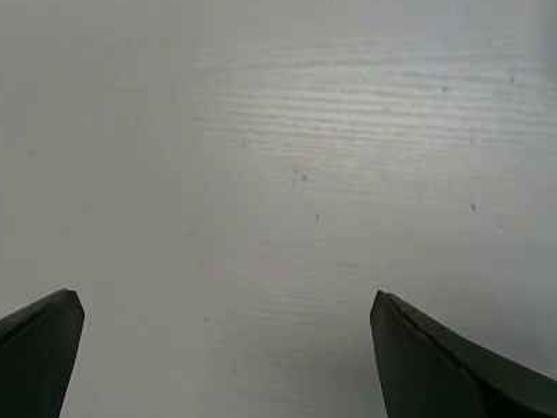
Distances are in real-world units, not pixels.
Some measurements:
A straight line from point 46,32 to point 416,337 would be 337 mm long.
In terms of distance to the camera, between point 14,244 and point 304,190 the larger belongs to point 14,244.
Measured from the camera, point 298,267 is 309 mm away.
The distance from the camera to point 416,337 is 114 mm.
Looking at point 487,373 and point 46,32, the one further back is point 46,32.
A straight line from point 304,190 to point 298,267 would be 44 mm long.
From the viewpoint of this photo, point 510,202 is 278 mm away.
